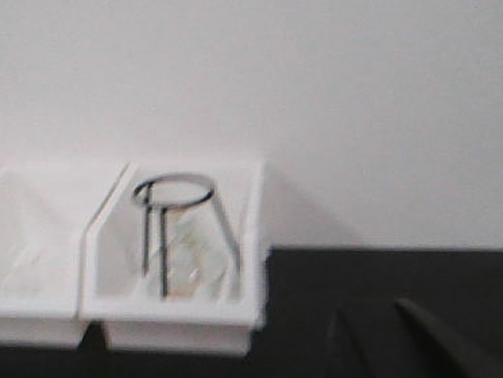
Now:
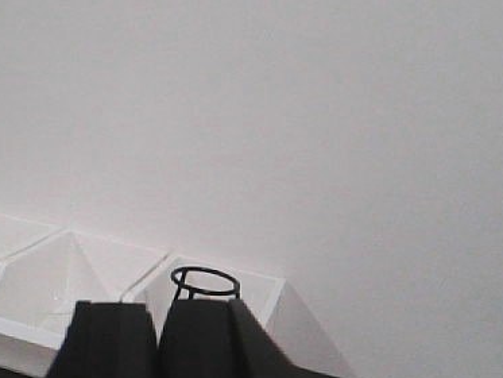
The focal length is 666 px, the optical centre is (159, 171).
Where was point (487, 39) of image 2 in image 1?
out of view
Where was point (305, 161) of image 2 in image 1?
[255, 19]
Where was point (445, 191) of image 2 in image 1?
[424, 12]
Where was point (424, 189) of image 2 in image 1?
[399, 17]
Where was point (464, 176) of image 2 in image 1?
out of view
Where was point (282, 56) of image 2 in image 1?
out of view
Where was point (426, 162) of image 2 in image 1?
out of view
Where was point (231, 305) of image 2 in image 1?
on the gripper
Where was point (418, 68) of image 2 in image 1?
out of view
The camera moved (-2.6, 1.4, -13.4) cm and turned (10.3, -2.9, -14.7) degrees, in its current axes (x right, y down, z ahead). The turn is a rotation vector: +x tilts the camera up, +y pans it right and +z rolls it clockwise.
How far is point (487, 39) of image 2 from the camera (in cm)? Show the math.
Same point in image 1: out of view, so can't triangulate
Depth ≈ 77.4 cm
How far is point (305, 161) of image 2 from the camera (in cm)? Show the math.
Same point in image 1: (255, 19)
Lens distortion: small
With the camera's turn undone = (255, 19) rotated by (-10.3, 2.9, 14.7) degrees = (307, 172)
Parallax in y = 172 - 161 = 11 px
Pixels from centre = 172 - 171 = 1 px
Depth = (focal length × move down - pixels from centre × move ahead) / parallax = (666 × 1.4 - 1 × (-13.4)) / 11 = (932.4 - (-13.4)) / 11 = 945.8 / 11 = 86.0 cm
